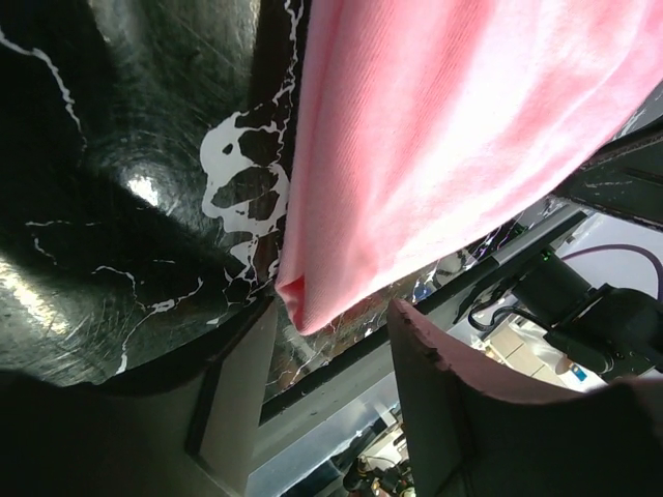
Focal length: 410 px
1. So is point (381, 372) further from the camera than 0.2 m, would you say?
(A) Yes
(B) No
A
